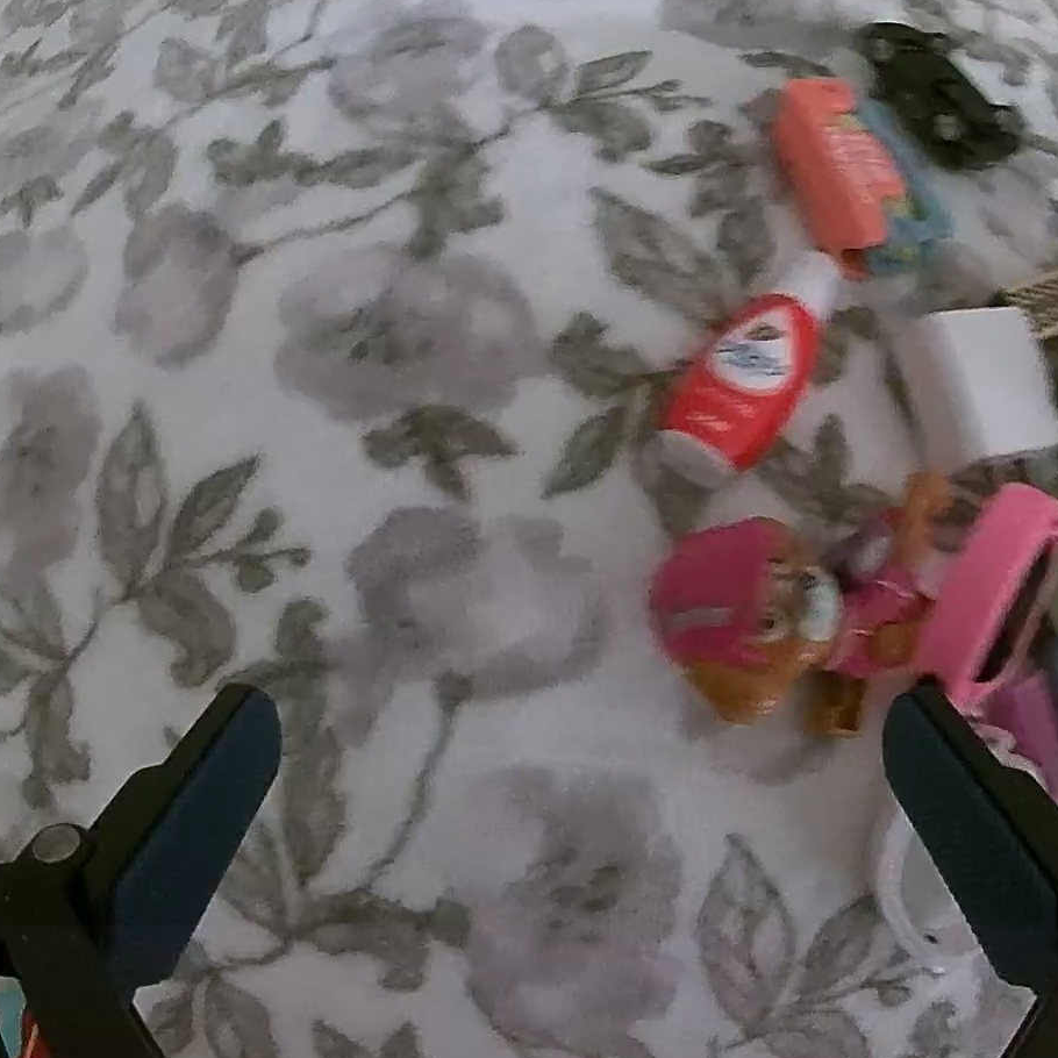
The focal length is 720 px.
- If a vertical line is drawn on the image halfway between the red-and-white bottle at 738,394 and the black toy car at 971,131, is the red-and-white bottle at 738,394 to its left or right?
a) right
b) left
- b) left
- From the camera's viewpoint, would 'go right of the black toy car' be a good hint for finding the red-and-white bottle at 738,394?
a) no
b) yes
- a) no
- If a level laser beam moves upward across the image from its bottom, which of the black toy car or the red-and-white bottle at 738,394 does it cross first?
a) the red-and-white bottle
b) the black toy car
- a) the red-and-white bottle
